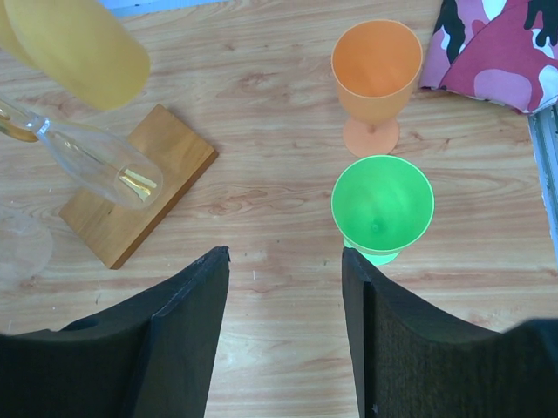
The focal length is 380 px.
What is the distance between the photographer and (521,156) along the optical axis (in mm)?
445

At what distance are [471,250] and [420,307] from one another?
399 millimetres

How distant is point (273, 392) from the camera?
44.3cm

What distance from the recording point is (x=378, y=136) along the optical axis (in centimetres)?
48.6

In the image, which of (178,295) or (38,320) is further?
(38,320)

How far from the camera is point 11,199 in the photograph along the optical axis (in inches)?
23.04

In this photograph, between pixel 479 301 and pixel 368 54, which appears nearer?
pixel 368 54

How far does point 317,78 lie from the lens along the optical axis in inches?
20.77

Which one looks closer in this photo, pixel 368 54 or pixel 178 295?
pixel 178 295

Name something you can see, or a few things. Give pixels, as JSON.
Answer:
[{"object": "green glass", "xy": [382, 200]}, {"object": "orange glass", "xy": [376, 61]}]

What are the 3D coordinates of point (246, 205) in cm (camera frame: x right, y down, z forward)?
(-4.3, -0.4, 50.5)

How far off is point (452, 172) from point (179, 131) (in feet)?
1.211

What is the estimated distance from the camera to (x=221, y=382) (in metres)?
0.458

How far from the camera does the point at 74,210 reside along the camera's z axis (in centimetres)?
53.6

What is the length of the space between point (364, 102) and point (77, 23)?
0.243 meters

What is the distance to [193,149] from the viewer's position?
1.699ft

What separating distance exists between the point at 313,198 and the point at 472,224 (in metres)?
0.198

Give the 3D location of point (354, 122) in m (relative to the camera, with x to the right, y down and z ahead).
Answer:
(0.101, -0.116, 0.496)
